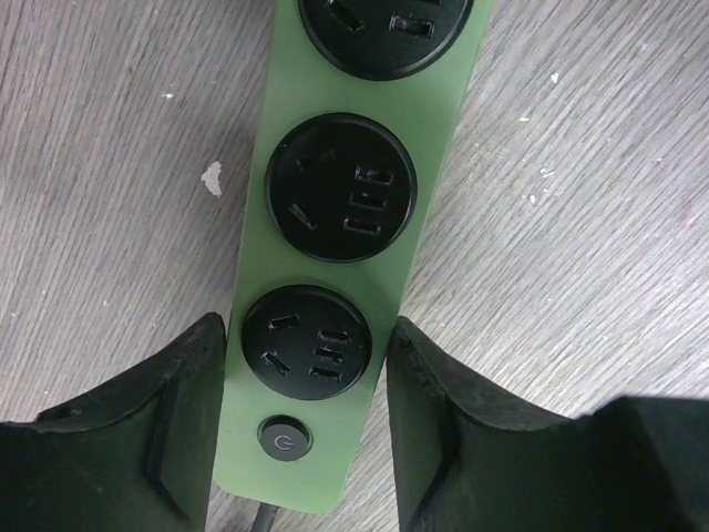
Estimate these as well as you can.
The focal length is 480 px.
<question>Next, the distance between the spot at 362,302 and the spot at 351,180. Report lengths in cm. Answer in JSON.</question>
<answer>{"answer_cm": 3.4}</answer>
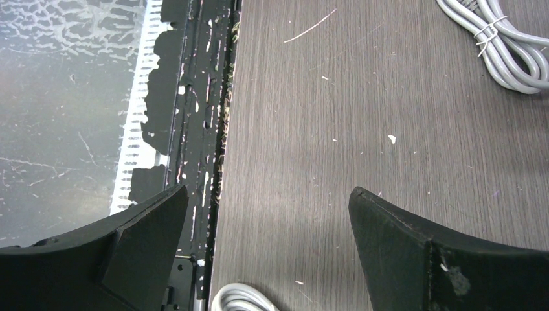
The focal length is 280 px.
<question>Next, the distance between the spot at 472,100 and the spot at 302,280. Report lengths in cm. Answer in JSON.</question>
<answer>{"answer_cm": 27.0}</answer>
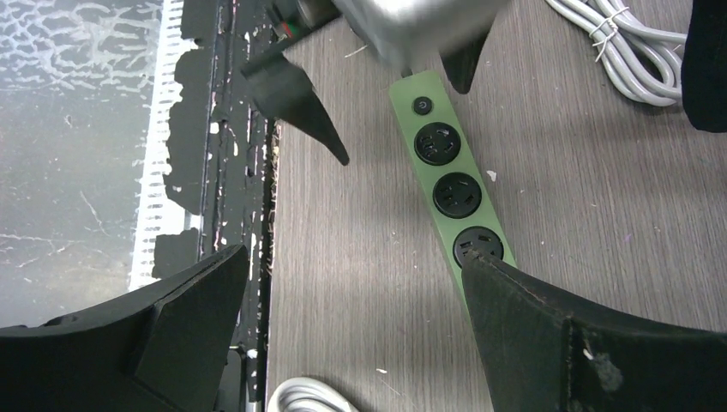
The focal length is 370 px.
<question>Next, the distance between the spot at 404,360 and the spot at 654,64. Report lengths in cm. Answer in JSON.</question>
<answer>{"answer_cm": 31.4}</answer>
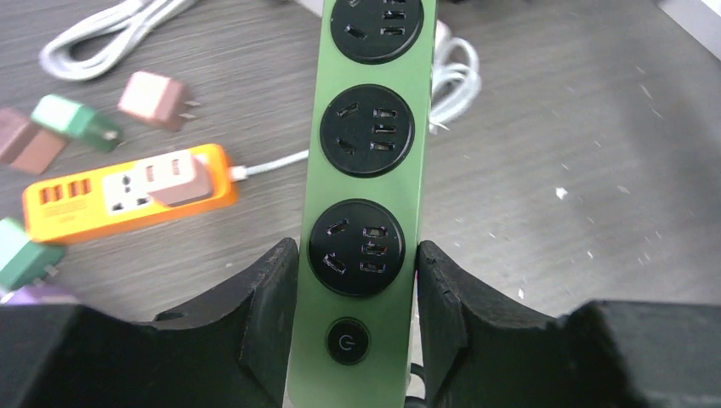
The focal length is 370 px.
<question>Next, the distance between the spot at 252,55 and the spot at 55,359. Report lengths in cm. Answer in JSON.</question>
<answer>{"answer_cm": 37.6}</answer>
